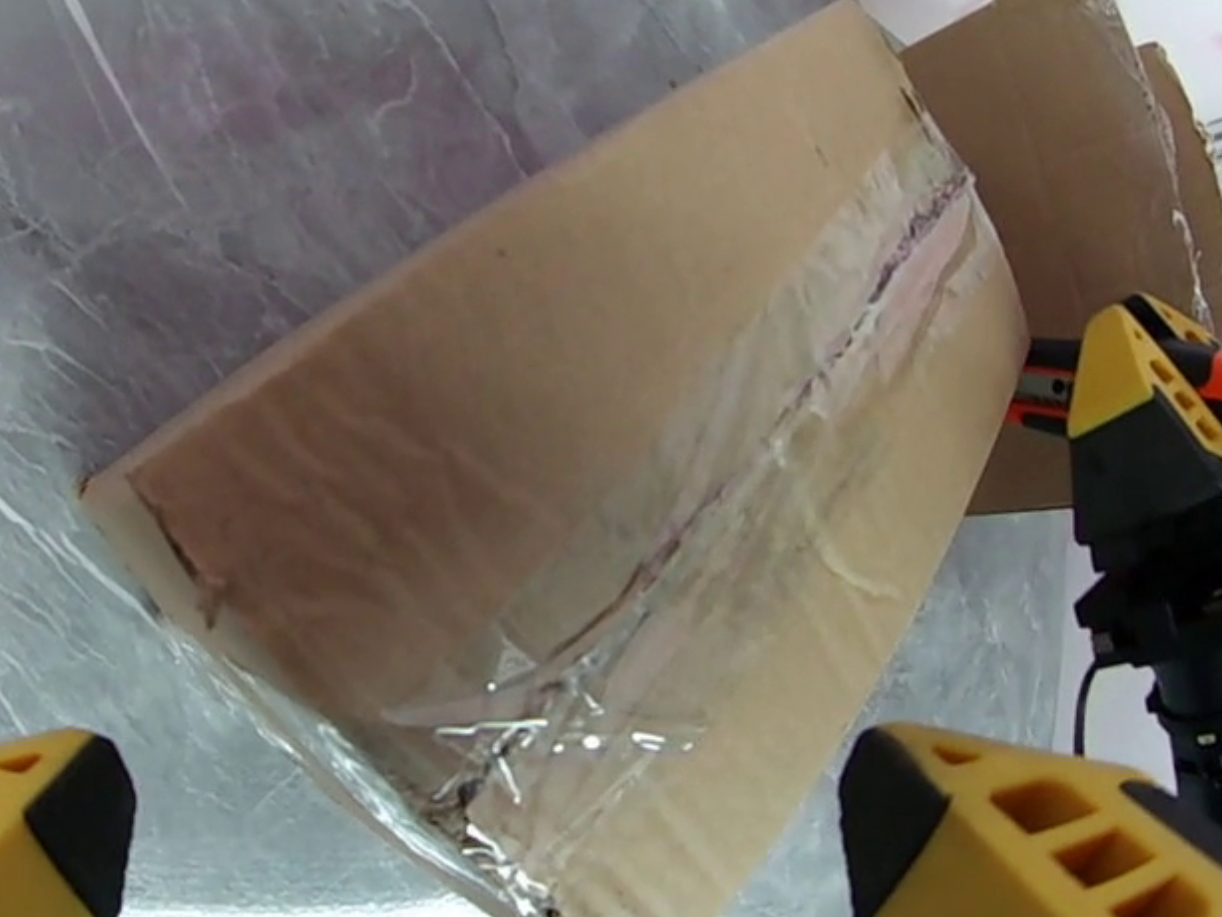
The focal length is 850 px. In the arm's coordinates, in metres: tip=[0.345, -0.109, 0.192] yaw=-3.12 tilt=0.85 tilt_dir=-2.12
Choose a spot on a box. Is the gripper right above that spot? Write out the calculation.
Box: pixel (565, 537)
Going straight down, the gripper lands at: (406, 739)
Gap right in the picture ≈ 0.028 m
Gap up in the picture ≈ 0.030 m
Picture right, in the arm's axes = (cos(yaw), sin(yaw)) = (cos(-3.12), sin(-3.12)) = (-1.000, -0.022)
Picture up, in the arm's axes = (-sin(yaw), cos(yaw)) = (0.022, -1.000)
Move = gap right × picture right + gap up × picture up = 0.028 × (-1.000, -0.022) + 0.030 × (0.022, -1.000) = (-0.027, -0.031) m
Goal = tip + move = (0.345, -0.109) + (-0.027, -0.031) = (0.318, -0.140) m
Length of the move = √((-0.027)² + (-0.031)²) = 0.041 m
Lined up (within 0.02 m)? 0.041 ≥ 0.02, so no
